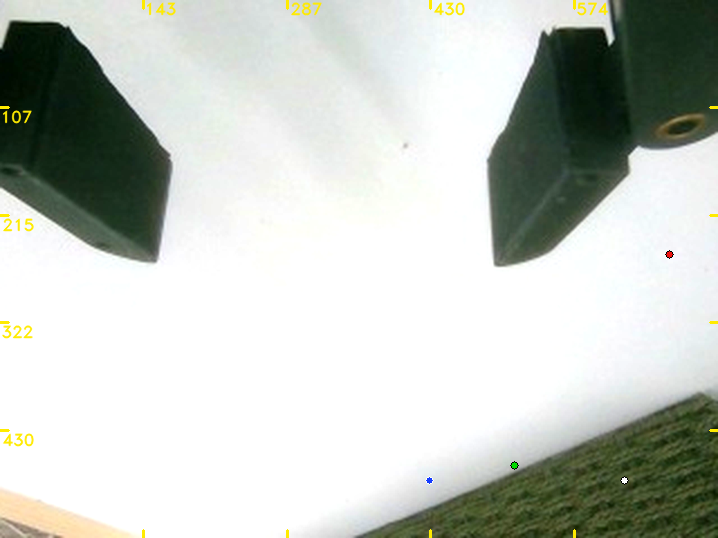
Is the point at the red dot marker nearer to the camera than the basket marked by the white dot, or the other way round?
the point at the red dot marker
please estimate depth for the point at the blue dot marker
about 35.9 centimetres
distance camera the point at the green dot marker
about 34.8 centimetres
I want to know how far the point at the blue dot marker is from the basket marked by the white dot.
about 13.1 centimetres
